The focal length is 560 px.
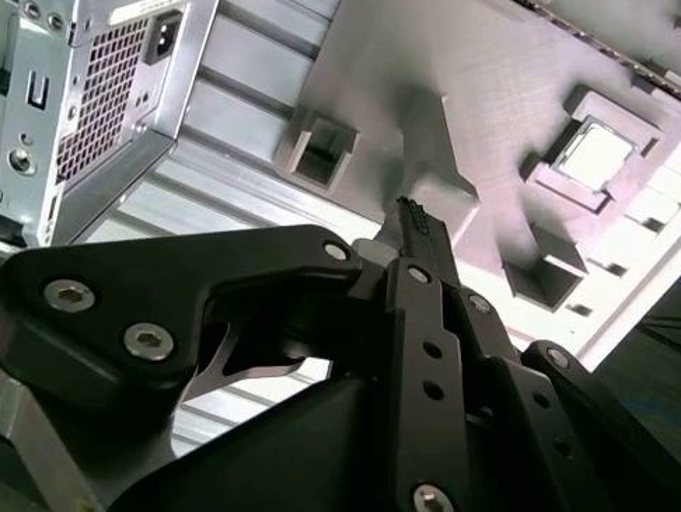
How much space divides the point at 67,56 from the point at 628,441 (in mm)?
179

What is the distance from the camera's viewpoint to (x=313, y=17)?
32.0cm

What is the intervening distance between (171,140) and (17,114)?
17.3cm

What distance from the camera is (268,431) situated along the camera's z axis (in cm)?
7.4

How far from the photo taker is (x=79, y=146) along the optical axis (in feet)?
0.826

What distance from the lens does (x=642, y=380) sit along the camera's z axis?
1498mm

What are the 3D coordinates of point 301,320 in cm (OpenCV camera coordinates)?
(-0.8, 1.4, 11.7)

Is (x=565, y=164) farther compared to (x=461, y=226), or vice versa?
(x=565, y=164)

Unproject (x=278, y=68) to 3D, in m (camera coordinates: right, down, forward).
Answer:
(-0.037, -0.112, 0.336)

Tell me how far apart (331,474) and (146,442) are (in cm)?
2.7

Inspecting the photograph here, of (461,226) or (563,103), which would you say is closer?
(461,226)

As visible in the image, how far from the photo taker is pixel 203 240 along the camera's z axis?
10.6 cm

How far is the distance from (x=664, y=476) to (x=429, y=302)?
5.3 centimetres

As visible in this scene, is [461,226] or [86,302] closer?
[86,302]

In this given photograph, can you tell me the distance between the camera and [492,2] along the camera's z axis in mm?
302

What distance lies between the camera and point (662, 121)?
32.2 centimetres

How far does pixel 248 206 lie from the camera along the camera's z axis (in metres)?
0.385

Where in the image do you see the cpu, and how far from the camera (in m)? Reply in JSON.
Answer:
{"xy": [594, 155], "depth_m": 0.325}
